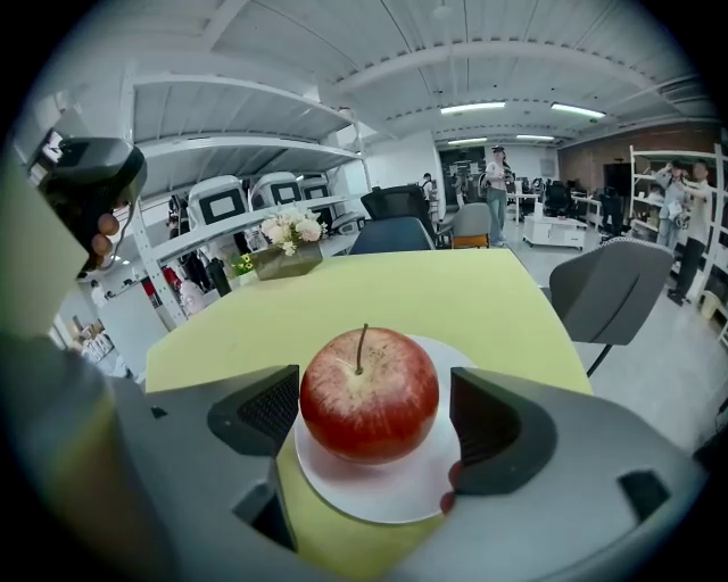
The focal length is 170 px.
**Question:** Estimate depth: the surface at (294, 233). Give it in inches. Just the number.
**Answer:** 16.3

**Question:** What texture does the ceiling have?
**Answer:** The ceiling has a ribbed texture with long parallel lines.

**Question:** Estimate the distance from the camera to the surface at (255, 257). Give it in inches. Just the number.
**Answer:** 18.8

**Question:** Of the surface at (308, 317) and the red apple at (367, 393), which is a longer way from the camera?
**Answer:** surface at (308, 317)

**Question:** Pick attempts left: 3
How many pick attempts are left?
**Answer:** 3 attempts

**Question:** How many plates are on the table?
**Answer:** One plate

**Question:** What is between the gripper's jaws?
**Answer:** A red apple is between the gripper's jaws.

